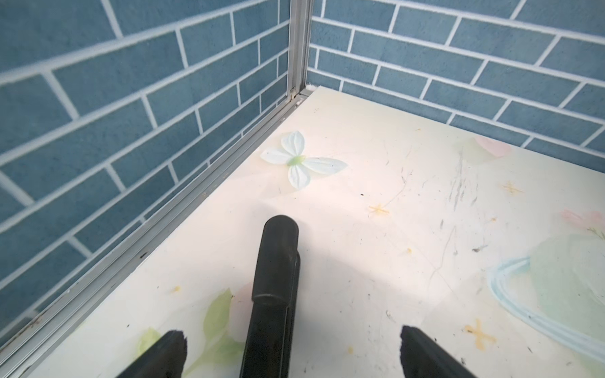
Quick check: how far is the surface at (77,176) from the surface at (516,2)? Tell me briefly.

About 544mm apart.

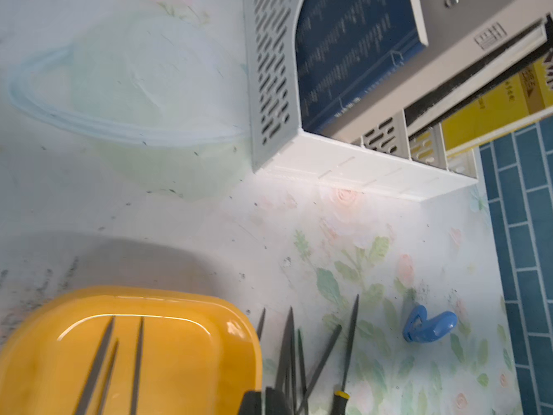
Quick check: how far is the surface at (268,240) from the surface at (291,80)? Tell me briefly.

About 157mm apart.

